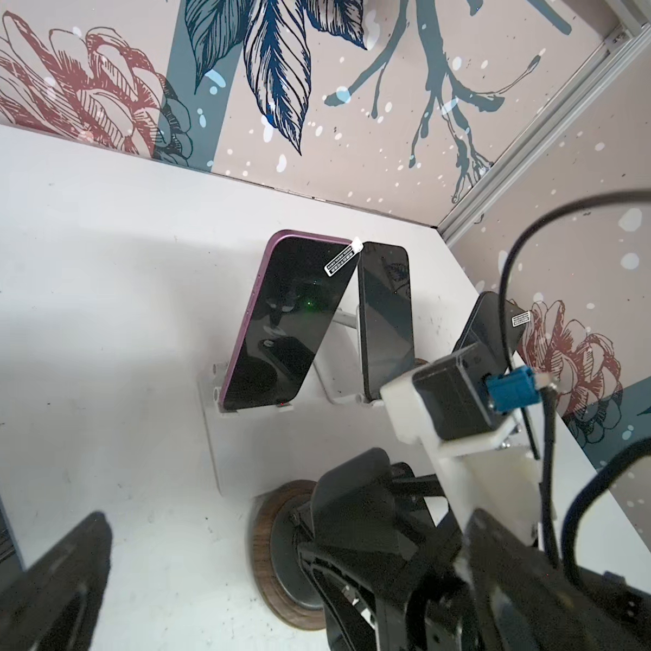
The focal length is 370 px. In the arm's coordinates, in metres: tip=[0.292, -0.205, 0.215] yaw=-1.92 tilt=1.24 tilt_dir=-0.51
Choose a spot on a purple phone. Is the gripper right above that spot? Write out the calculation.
Purple phone: pixel (296, 297)
Where the gripper would land: (138, 615)
Offset right in the image ≈ 0.041 m
Offset up in the image ≈ 0.153 m
Image right, in the arm's axes = (cos(yaw), sin(yaw)) = (cos(-1.92), sin(-1.92)) = (-0.342, -0.940)
Image up, in the arm's axes = (-sin(yaw), cos(yaw)) = (0.940, -0.342)
Move = offset right · image right + offset up · image up = 0.041 · (-0.342, -0.940) + 0.153 · (0.940, -0.342) = (0.130, -0.091) m
New position = tip + move = (0.292, -0.205) + (0.130, -0.091) = (0.422, -0.296) m
Distance to move = √(0.130² + (-0.091)²) = 0.159 m
Lined up (within 0.02 m)? 0.159 ≥ 0.02, so no
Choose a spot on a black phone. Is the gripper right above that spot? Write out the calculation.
Black phone: pixel (383, 272)
Where the gripper would land: (138, 615)
Offset right in the image ≈ 0.153 m
Offset up in the image ≈ 0.254 m
Image right, in the arm's axes = (cos(yaw), sin(yaw)) = (cos(-1.92), sin(-1.92)) = (-0.342, -0.940)
Image up, in the arm's axes = (-sin(yaw), cos(yaw)) = (0.940, -0.342)
Move = offset right · image right + offset up · image up = 0.153 · (-0.342, -0.940) + 0.254 · (0.940, -0.342) = (0.186, -0.231) m
New position = tip + move = (0.292, -0.205) + (0.186, -0.231) = (0.478, -0.436) m
Distance to move = √(0.186² + (-0.231)²) = 0.297 m
Lined up (within 0.02 m)? 0.297 ≥ 0.02, so no
